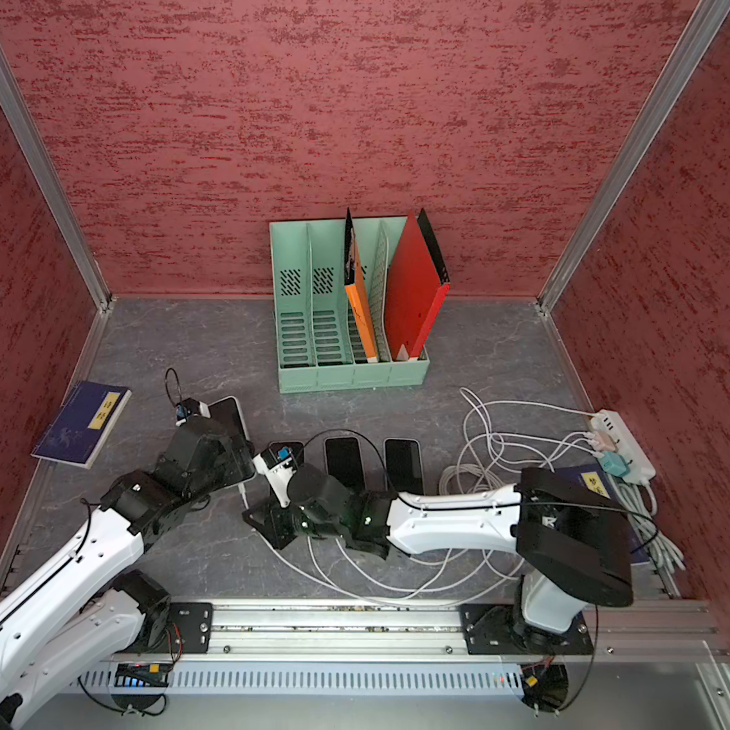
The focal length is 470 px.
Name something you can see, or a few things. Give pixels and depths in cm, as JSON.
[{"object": "red folder", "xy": [413, 312], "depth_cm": 92.5}, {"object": "orange folder", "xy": [354, 283], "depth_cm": 82.9}, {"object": "green file organizer", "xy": [320, 348], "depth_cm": 112.8}, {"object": "grey patterned folder", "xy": [381, 248], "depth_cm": 104.9}]
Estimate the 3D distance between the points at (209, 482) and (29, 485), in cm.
53.5
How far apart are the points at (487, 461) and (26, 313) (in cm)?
97.6
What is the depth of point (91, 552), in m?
0.495
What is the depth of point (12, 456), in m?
0.896
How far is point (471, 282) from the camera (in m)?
1.234
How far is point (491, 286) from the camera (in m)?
1.243
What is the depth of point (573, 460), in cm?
95.1
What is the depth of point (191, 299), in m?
1.236
